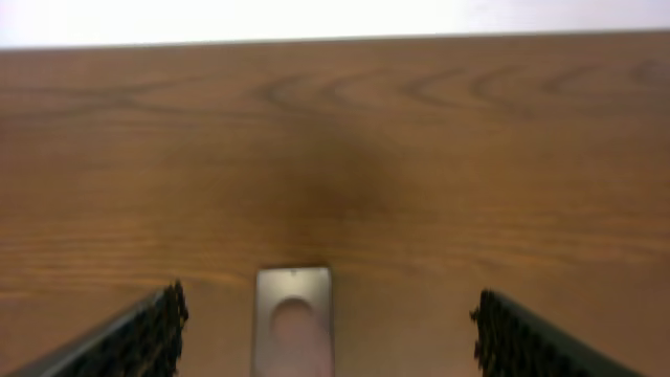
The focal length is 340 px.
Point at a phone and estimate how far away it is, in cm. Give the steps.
Location: (294, 300)
Endpoints: (254, 322), (331, 322)
Size in pixels = 331 − 254 = 77 px
Real size ≈ 7.7 cm
Depth = focal length × real size / size in pixels = 340 × 7.7 / 77 = 34.0 cm
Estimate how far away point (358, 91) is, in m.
0.487
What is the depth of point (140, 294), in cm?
35.1
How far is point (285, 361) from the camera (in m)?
0.325
